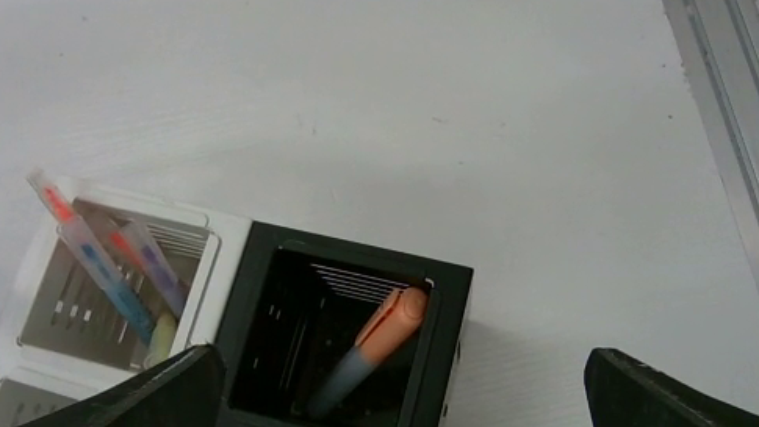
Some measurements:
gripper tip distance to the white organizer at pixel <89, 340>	0.253 metres
